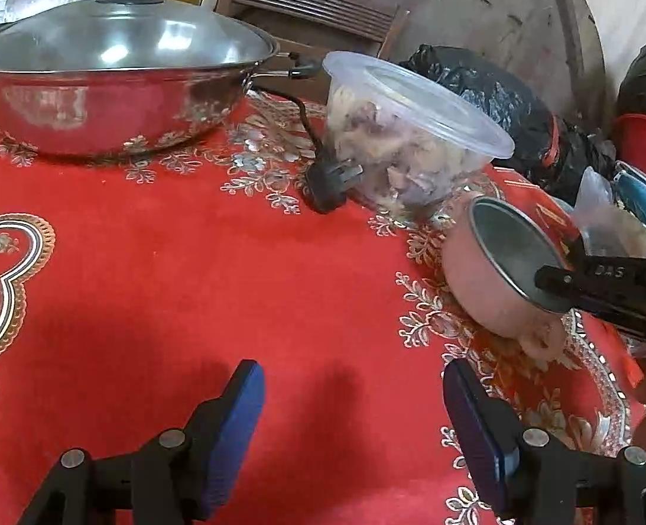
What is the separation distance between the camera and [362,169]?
0.847ft

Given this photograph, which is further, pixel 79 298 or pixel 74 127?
pixel 74 127

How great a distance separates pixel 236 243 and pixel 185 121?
0.098 meters

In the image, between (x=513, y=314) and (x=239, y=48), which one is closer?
(x=513, y=314)

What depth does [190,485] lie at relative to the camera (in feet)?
0.210

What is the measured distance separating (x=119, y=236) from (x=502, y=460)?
0.204 m

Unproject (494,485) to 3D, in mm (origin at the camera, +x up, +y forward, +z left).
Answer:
(-50, 64, -37)

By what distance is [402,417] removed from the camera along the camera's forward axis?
16.2cm

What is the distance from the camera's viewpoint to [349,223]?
0.262m

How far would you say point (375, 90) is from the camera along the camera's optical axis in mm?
222

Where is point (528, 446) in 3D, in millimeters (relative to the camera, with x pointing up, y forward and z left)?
(-42, 66, -47)

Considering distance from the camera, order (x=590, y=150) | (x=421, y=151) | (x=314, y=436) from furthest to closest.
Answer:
(x=590, y=150)
(x=421, y=151)
(x=314, y=436)

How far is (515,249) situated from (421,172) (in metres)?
0.097

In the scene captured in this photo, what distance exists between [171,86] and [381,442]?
0.220m

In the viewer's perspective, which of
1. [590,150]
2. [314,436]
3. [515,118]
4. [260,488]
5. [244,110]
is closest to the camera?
[260,488]

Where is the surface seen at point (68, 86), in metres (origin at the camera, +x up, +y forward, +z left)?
(0.095, 0.144, 0.140)

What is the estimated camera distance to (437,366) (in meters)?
0.191

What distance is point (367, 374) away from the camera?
0.175 meters

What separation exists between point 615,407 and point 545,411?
9.7 centimetres

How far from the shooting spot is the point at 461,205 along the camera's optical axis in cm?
34.9

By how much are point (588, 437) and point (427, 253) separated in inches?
7.27

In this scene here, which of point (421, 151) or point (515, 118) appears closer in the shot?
point (421, 151)

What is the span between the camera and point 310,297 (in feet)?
0.654
